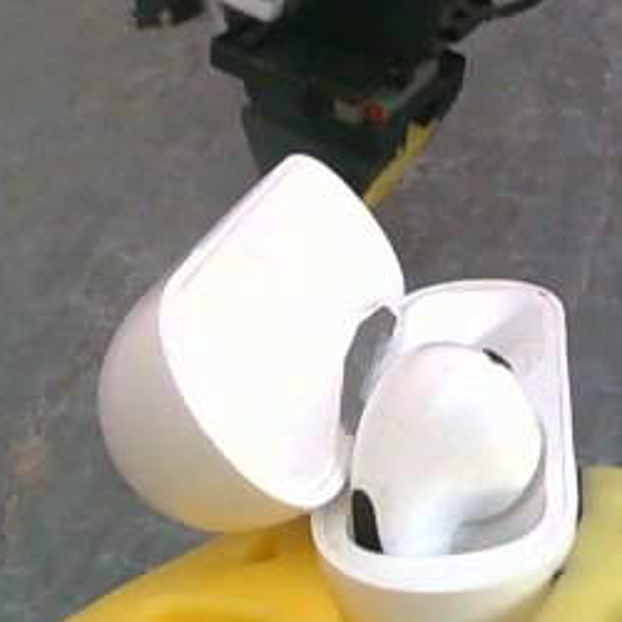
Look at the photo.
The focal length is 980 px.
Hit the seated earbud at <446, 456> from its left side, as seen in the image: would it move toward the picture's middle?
No.
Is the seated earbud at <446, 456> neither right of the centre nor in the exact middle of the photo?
No.
